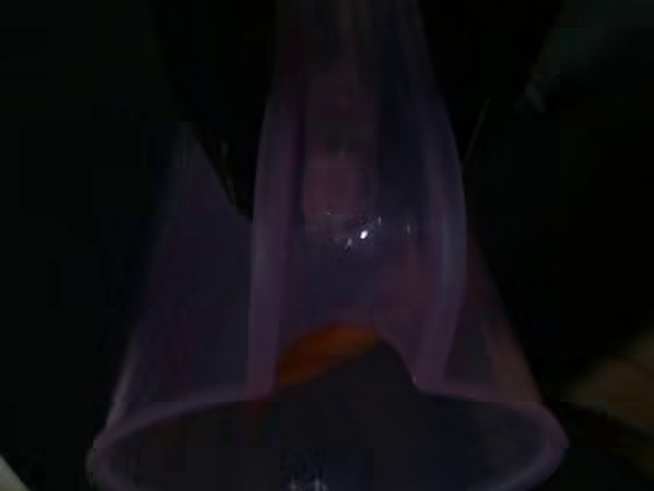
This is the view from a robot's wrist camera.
Measured in 3D, the distance from pixel [429, 160] to pixel [289, 73] is 0.9 inches.
The real-world distance between pixel [476, 129] and pixel [413, 149] is approximately 0.4 inches.
Pixel [413, 149] appears at a camera distance of 3.2 inches.
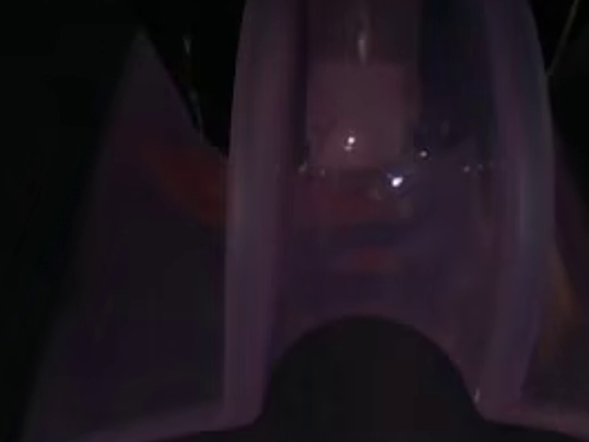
Measured in 3D, the distance from pixel [374, 143] to pixel [183, 54] is 0.7 inches.
The real-world distance between pixel [401, 32] and pixel [345, 87] is approximately 0.3 inches.
Pixel [183, 54] appears at a camera distance of 2.8 inches.
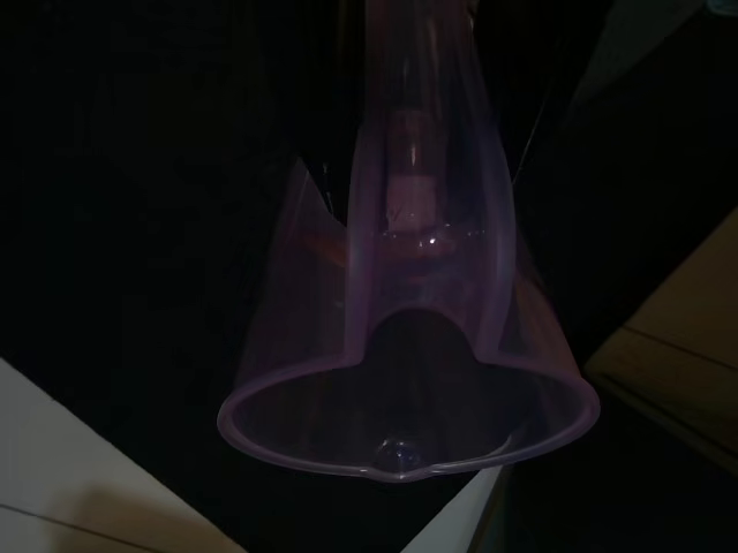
Measured in 3D, the distance from pixel [465, 491] to pixel [241, 441] is 28.1 inches.
The real-world distance between pixel [432, 199] and pixel [407, 212] is approximately 0.2 inches.
Pixel [407, 212] appears at a camera distance of 3.0 inches.
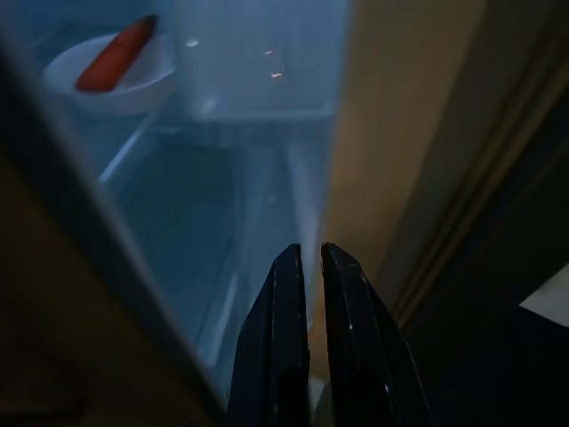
Measured in 3D, the distance from pixel [427, 279] to pixel [467, 191] is 1.7 inches.
The real-world distance between pixel [355, 357] and pixel [378, 247] is approximately 2.7 inches.
Pixel [355, 357] appears at a camera distance of 2.7 inches.
